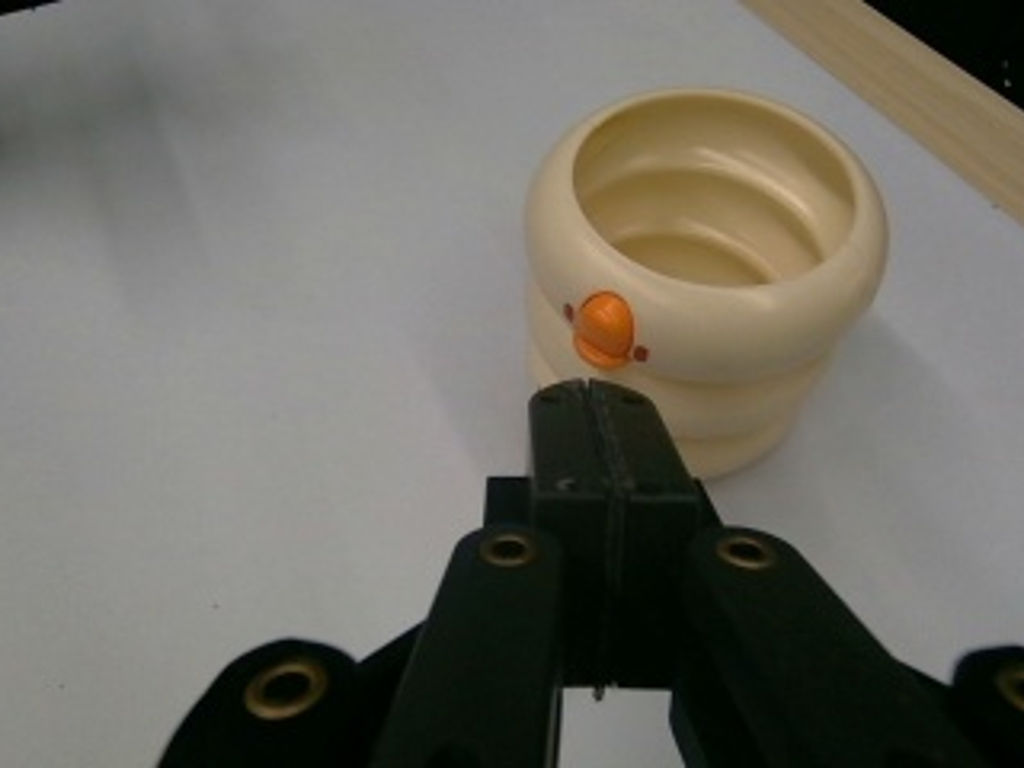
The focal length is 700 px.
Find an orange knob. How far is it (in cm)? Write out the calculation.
Pixel: (603, 328)
Edges: (603, 292), (603, 366)
Size in the image = 366 - 292 = 74 px
True size: about 2.0 cm
Distance = focal length * true size / size in the image = 700 * 2.0 / 74 = 18.9 cm
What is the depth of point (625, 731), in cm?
20.8
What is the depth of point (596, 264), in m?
0.178
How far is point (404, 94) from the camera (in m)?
0.377
